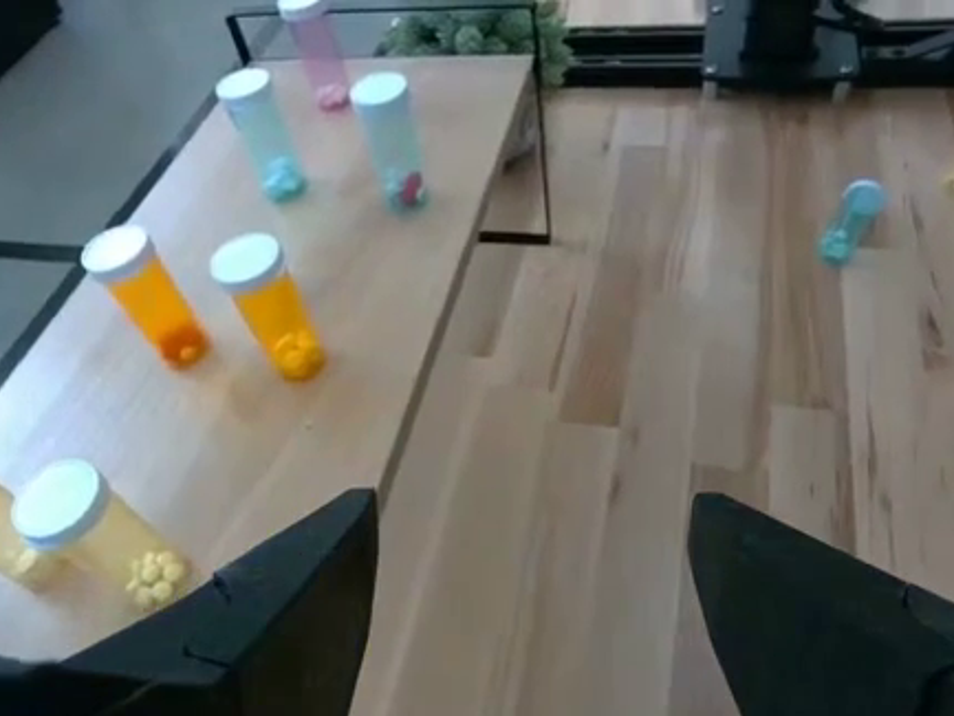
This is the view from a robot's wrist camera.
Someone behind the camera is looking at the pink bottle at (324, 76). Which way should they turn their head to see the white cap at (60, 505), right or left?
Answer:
left
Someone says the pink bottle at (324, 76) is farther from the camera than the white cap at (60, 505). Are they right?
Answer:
yes
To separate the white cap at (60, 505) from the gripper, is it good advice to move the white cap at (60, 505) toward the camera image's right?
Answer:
no
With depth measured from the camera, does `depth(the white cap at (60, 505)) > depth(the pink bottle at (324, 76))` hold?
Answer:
no
